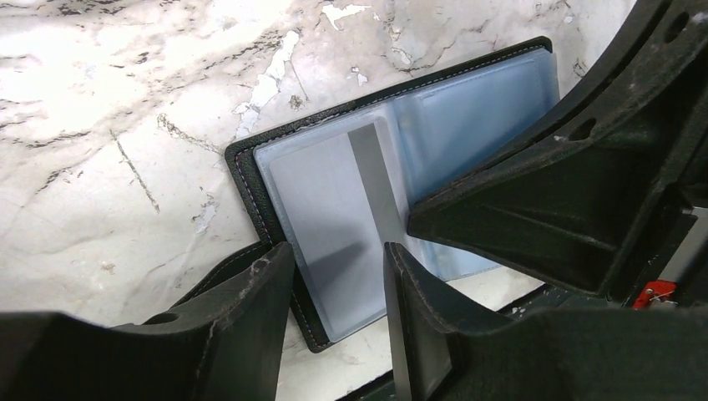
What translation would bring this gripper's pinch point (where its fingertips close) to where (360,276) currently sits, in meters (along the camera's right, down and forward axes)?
(0.009, 0.015, 0.021)

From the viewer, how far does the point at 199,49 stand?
129mm

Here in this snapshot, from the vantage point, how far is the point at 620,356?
1.25 inches

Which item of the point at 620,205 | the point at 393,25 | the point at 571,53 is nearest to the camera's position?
the point at 620,205

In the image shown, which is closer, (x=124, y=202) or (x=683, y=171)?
(x=683, y=171)

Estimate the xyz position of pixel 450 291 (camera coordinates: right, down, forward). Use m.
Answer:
(0.024, 0.023, 0.094)

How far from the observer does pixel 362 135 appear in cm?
15.6

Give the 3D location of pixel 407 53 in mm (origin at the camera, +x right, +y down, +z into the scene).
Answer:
(22, -67, 160)

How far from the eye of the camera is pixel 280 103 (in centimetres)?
14.4

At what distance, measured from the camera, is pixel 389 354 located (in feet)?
0.631

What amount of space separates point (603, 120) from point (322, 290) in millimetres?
124

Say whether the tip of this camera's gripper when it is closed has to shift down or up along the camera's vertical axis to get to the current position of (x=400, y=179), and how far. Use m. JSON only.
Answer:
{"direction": "up", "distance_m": 0.030}

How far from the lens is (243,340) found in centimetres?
8.4

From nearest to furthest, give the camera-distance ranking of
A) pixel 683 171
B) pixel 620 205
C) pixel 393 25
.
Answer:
pixel 683 171 < pixel 620 205 < pixel 393 25

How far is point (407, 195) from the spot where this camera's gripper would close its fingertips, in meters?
0.042

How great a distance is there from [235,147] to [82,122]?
0.049 metres

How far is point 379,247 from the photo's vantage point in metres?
0.169

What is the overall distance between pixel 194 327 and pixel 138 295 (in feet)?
0.308

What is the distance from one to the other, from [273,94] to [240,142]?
2.3 cm

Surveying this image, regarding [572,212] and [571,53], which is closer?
[572,212]

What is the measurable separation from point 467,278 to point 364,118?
0.109m

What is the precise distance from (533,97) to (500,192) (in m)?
0.066

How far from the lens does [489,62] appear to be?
0.172 meters

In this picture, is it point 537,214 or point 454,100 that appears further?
point 454,100

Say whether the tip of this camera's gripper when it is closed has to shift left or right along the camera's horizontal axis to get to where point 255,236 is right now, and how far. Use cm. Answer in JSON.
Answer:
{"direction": "left", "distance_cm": 3.5}

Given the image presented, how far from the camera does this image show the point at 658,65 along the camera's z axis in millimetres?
97

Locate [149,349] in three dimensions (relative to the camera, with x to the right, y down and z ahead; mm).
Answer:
(-27, 19, 46)
